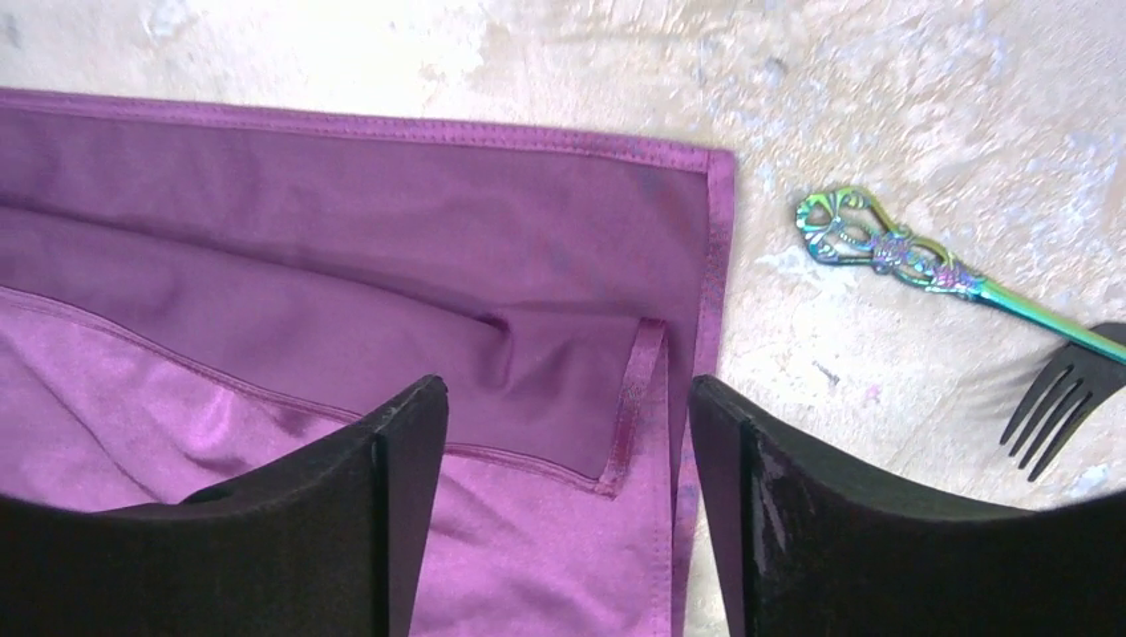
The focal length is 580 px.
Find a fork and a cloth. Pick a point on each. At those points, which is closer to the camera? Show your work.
Fork: pixel (1081, 378), depth: about 19.0 cm
Cloth: pixel (251, 248), depth: about 21.7 cm
Compare the depths: 19.0 < 21.7
Closer to the camera: fork
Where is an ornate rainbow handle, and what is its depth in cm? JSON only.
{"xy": [846, 242], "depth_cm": 18.8}
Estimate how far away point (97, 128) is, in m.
0.21
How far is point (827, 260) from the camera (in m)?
0.19
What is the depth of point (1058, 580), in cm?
4.1
